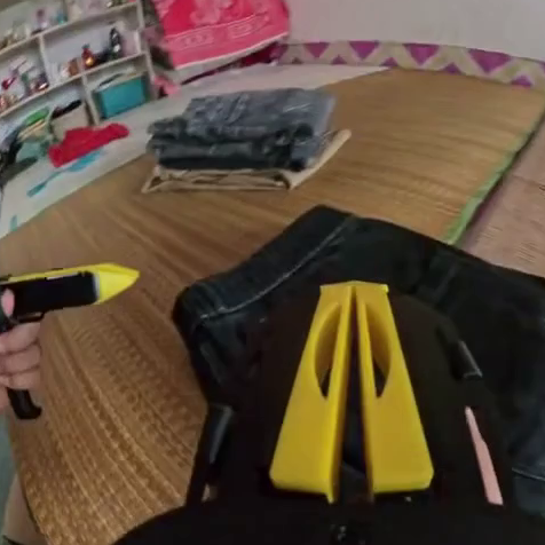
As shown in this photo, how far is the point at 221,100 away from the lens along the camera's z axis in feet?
2.503

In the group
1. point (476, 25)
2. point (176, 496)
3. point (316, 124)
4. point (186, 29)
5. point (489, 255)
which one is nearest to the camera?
point (176, 496)

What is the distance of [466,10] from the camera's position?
1339 millimetres

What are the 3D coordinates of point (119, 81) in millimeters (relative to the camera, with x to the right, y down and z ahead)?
(-1287, -1476, 2309)

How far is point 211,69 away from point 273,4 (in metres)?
0.759

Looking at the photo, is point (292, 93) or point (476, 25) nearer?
point (292, 93)

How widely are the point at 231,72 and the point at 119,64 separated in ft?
3.045

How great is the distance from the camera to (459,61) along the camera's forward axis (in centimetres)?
154.5

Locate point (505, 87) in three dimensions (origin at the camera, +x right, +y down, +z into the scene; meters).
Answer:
(1.176, -1.045, 1.310)

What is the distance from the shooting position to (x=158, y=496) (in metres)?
0.314

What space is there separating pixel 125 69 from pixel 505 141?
2.764m

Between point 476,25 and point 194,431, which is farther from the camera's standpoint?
point 476,25

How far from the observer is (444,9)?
1.429m

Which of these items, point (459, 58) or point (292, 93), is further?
point (459, 58)

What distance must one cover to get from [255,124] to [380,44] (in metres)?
1.859

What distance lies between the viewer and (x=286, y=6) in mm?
2257

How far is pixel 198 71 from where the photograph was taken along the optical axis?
2254 millimetres

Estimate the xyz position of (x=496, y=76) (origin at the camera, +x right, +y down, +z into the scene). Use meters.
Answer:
(1.213, -1.195, 1.420)

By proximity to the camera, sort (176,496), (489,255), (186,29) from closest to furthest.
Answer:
(176,496) < (489,255) < (186,29)

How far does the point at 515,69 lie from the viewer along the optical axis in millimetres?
1307

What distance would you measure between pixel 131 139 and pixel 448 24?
1.879 metres

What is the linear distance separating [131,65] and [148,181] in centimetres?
215.5

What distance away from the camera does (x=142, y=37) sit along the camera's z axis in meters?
2.174
